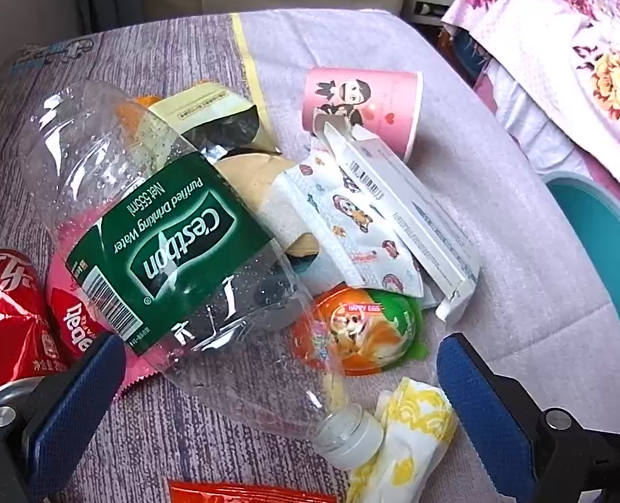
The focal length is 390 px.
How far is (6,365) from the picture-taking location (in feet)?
0.46

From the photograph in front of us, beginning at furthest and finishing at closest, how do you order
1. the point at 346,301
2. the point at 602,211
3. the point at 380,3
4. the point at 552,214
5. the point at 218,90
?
the point at 380,3 → the point at 602,211 → the point at 552,214 → the point at 218,90 → the point at 346,301

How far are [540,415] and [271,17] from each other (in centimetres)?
51.1

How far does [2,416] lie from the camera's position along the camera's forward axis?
58 mm

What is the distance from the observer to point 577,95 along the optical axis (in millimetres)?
491

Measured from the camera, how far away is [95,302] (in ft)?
0.50

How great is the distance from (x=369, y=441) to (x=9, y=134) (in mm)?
401

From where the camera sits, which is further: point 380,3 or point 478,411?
point 380,3

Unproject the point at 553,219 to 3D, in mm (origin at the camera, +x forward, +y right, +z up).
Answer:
(305, 224, 26)

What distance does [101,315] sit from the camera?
15.8 cm

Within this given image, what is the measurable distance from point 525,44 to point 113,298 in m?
0.77

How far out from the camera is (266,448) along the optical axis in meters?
0.19

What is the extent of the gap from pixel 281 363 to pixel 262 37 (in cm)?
39.0

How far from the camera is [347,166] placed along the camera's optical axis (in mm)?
211

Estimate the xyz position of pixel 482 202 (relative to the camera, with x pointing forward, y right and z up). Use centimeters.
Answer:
(30.2, 14.5, 3.9)

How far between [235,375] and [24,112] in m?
0.36

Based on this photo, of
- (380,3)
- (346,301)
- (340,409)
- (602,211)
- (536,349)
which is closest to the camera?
(340,409)

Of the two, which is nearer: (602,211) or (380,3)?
(602,211)

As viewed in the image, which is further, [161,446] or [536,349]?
[536,349]

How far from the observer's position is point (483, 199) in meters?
0.31

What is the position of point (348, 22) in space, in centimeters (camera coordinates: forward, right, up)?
(45.6, 5.8, 30.7)

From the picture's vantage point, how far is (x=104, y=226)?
144 millimetres

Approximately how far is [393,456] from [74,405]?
14.3 cm
